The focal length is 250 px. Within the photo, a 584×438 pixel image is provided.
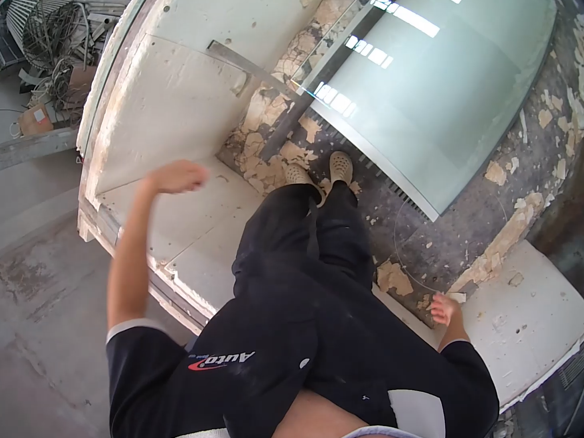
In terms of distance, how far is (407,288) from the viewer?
4.862 feet

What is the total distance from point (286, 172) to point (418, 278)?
111.0 cm

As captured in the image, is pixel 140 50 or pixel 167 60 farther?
pixel 167 60

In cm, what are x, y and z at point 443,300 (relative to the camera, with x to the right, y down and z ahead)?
(48.9, 26.2, 65.2)

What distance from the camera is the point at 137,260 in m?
0.34

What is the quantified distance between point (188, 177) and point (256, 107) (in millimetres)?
1018

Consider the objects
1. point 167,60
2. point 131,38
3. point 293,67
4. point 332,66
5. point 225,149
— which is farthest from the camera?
point 225,149

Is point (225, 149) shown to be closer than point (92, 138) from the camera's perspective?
No

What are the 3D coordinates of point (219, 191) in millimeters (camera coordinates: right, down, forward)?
(-358, -137, 1176)

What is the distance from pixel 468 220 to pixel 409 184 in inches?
27.29

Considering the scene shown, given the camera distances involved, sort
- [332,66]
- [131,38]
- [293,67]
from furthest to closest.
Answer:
[293,67], [332,66], [131,38]

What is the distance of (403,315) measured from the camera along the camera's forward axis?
141.8 centimetres

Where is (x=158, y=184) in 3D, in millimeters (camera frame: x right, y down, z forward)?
(-224, -57, 372)

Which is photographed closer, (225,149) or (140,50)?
(140,50)

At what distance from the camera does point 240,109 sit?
4.159 feet

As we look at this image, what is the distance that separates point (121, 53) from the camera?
1.458 feet

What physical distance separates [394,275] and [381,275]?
3.48 inches

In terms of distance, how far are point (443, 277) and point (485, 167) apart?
2.528ft

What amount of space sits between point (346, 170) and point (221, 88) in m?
0.76

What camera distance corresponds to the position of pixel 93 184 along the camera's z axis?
0.62 metres

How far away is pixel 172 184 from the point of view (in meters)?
0.40

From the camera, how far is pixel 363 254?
0.47m

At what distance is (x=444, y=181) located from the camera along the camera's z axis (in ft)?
5.19
